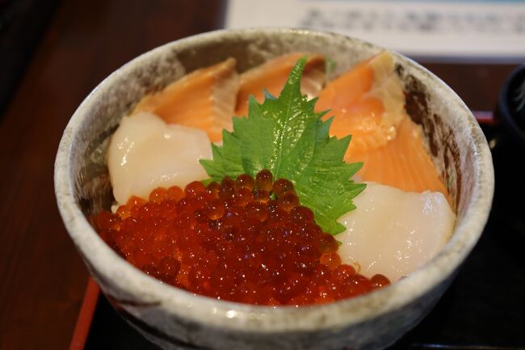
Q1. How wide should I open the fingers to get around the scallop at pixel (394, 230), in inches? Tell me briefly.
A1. I'd estimate 1.6 inches.

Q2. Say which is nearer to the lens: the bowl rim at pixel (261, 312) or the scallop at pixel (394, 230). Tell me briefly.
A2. Closer: the bowl rim

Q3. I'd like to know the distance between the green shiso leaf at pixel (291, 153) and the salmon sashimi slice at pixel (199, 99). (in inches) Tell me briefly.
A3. 2.2 inches

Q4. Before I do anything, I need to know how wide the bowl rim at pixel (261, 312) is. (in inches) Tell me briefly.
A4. Approximately 4.8 inches.

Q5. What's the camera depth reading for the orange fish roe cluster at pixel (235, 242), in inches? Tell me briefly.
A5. Somewhere near 10.0 inches.

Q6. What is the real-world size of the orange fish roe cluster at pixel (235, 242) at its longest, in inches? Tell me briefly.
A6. around 3.9 inches

